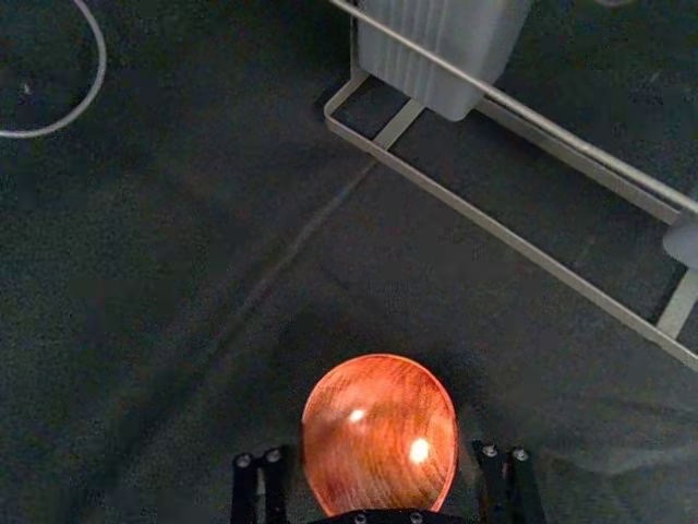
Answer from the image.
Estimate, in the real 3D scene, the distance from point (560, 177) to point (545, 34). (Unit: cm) 10 centimetres
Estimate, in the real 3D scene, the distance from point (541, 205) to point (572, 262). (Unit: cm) 3 centimetres
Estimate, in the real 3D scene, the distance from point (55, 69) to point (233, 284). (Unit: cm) 18 centimetres
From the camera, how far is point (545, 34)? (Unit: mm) 265 millimetres
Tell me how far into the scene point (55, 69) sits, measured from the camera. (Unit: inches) 10 inches
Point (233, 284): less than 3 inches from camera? no
